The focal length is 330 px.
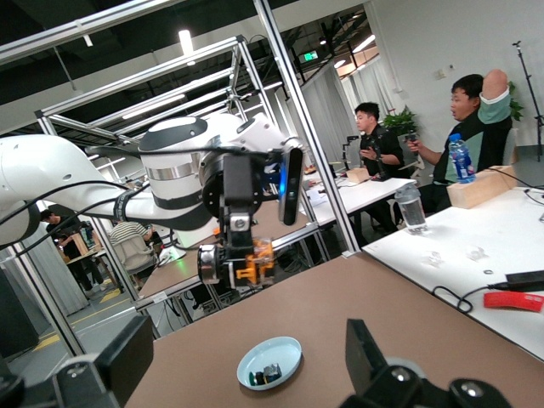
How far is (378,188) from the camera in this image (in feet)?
7.732

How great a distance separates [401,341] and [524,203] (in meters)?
0.830

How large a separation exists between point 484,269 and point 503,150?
1461 millimetres

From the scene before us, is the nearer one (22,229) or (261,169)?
(261,169)

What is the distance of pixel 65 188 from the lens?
0.505 metres

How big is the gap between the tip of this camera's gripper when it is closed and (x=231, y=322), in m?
1.129

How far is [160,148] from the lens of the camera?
454 millimetres

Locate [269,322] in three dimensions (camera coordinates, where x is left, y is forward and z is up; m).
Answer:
(0.017, 1.115, -0.398)

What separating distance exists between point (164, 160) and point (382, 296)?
2.629 feet

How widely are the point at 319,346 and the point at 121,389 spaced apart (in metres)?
0.852

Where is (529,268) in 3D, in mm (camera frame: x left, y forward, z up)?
(-675, 862, -166)

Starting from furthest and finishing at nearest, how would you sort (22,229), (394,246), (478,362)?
1. (394,246)
2. (478,362)
3. (22,229)

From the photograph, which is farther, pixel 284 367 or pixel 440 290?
pixel 440 290

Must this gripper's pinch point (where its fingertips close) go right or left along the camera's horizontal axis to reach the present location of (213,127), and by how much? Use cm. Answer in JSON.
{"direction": "left", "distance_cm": 7.4}

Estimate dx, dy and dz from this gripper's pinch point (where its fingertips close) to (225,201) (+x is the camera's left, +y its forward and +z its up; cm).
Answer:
(4.6, 22.5, 6.5)

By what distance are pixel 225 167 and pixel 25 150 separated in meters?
0.328

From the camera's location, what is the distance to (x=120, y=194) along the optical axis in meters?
0.556

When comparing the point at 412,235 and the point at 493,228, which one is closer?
the point at 493,228

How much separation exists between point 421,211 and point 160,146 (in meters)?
1.147

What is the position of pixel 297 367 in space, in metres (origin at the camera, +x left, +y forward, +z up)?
(-0.061, 0.838, -0.415)

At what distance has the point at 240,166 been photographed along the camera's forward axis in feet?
1.339

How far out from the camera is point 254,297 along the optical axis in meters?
1.347

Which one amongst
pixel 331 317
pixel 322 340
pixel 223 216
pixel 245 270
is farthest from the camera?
pixel 331 317

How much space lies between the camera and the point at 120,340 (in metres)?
0.125

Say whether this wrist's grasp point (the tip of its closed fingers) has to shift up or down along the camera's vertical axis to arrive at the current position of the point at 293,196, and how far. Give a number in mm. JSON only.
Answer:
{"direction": "up", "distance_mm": 71}

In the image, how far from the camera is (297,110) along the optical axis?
1276mm

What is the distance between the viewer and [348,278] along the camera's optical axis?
3.954 feet
